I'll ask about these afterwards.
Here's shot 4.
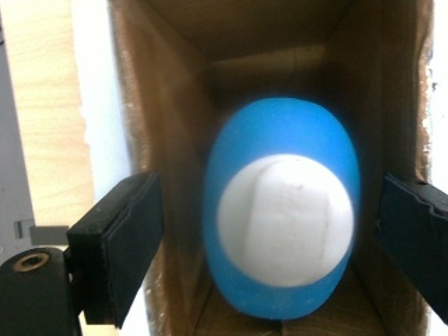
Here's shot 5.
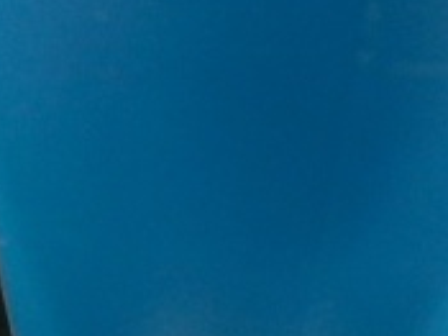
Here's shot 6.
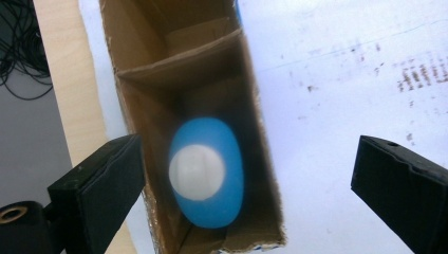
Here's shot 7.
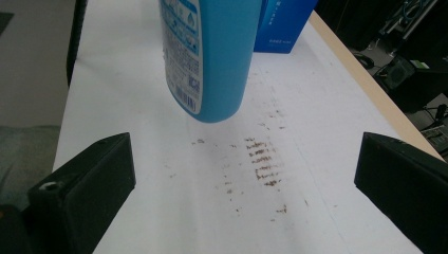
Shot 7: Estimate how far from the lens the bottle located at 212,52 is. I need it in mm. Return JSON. {"result_mm": 138}
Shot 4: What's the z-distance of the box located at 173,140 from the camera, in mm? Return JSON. {"result_mm": 140}
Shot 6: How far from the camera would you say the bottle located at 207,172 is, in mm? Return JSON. {"result_mm": 129}
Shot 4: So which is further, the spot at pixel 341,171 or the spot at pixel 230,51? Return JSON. {"result": "spot at pixel 230,51"}
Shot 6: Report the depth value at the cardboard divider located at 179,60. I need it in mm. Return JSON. {"result_mm": 166}
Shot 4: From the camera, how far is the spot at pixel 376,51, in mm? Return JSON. {"result_mm": 124}
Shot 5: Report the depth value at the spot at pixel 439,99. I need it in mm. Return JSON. {"result_mm": 45}
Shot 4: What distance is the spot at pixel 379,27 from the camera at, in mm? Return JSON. {"result_mm": 120}
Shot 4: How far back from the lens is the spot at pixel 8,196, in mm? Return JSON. {"result_mm": 1091}
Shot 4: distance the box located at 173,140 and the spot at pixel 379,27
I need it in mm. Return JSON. {"result_mm": 99}
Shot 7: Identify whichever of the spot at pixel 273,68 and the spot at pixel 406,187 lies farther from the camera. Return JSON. {"result": "spot at pixel 273,68"}
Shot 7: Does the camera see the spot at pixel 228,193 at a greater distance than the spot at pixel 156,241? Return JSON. {"result": true}
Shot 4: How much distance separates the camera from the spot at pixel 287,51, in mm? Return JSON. {"result_mm": 242}
